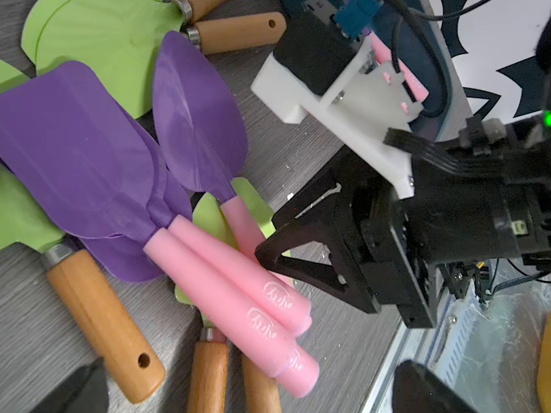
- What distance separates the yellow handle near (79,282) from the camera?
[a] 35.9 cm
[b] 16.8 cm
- b
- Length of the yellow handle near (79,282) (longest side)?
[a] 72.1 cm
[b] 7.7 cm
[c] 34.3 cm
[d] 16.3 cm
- b
